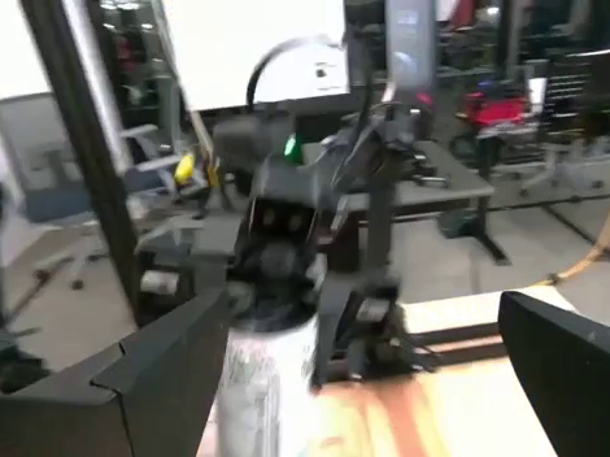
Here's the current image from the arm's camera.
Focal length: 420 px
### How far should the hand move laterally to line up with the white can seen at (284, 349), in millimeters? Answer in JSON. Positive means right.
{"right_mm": -44}

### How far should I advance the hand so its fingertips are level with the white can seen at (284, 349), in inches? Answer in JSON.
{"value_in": 5.3}

